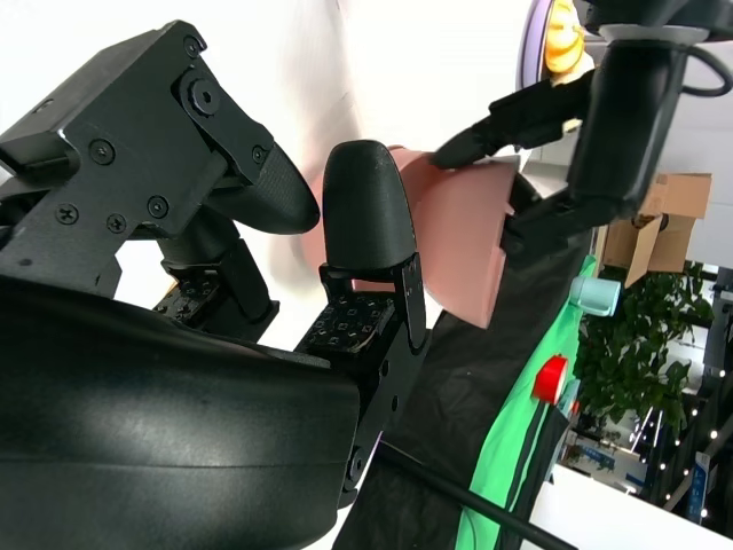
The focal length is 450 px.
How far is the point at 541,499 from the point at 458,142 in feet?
5.900

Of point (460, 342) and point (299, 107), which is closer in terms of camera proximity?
point (299, 107)

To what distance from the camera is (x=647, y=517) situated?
165.2 cm

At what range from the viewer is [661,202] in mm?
1751

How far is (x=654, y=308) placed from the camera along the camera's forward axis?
11.197ft

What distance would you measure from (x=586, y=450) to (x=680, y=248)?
2.489 m

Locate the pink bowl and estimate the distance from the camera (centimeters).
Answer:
(464, 245), 30.3 centimeters

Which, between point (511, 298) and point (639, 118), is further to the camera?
point (511, 298)

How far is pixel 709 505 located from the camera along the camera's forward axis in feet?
12.151

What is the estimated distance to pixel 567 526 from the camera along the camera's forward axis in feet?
5.333

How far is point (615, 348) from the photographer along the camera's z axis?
3.332 metres

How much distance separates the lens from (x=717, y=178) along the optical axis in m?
1.820

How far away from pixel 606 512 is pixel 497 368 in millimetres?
1224

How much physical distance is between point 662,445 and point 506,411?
3.912m

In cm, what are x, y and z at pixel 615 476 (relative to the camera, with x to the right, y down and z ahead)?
(207.2, 166.6, 375.9)

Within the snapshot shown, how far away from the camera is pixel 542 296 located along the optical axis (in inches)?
37.43

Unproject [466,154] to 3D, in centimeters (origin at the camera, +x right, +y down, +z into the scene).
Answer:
(6.5, -8.3, 30.2)

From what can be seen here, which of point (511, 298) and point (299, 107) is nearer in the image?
point (299, 107)
